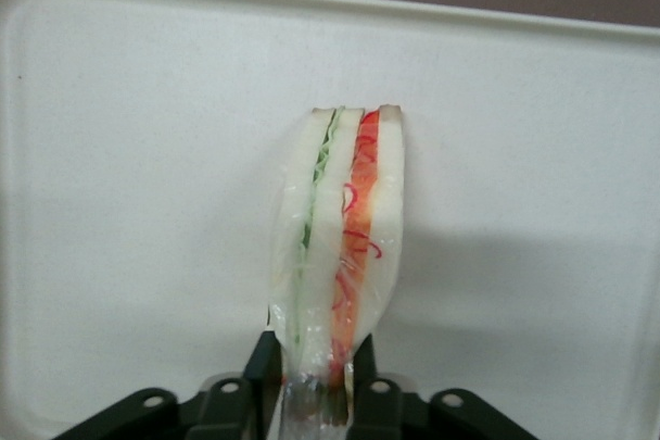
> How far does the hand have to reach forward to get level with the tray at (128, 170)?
7.5 centimetres
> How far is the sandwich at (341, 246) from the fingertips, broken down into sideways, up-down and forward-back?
right 0.9 centimetres, up 4.5 centimetres, back 1.0 centimetres
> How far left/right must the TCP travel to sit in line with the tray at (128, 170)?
left 10.6 centimetres
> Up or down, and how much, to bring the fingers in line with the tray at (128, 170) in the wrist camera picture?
up 6.7 centimetres
